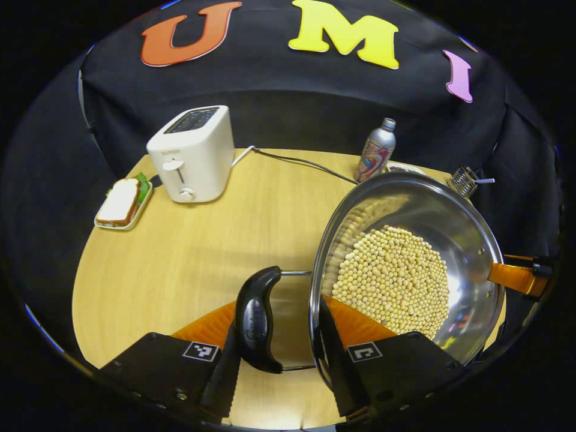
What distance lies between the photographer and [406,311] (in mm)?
158

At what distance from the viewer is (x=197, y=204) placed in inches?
9.81

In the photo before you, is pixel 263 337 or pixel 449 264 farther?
pixel 449 264

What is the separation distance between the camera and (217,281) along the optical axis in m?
0.186

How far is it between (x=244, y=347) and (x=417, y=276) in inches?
8.07

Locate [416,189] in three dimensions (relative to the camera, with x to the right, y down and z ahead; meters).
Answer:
(0.144, -0.035, 0.179)

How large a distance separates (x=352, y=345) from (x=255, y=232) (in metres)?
0.185

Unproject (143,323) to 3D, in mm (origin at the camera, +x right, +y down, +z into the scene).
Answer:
(-162, 135, 135)

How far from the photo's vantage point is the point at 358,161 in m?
0.358

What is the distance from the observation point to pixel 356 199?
0.158 m

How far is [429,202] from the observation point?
7.42 inches

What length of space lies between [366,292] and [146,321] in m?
0.246

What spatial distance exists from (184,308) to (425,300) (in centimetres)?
27.3

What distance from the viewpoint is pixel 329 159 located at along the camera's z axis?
0.345 metres

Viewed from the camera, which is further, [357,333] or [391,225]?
[391,225]

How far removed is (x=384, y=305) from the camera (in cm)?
16.2

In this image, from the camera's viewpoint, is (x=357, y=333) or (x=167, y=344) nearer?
(x=167, y=344)

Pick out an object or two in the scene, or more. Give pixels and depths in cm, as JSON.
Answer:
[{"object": "pot", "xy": [405, 270], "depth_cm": 18.7}]
